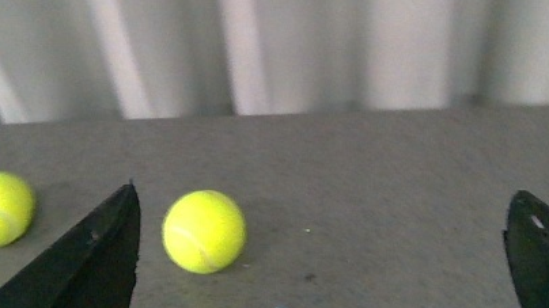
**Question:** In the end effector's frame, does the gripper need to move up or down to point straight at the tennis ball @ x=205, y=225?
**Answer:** Down

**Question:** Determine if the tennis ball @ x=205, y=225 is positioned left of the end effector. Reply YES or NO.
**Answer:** YES

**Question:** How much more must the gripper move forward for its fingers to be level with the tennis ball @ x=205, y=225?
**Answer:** About 25.1 centimetres

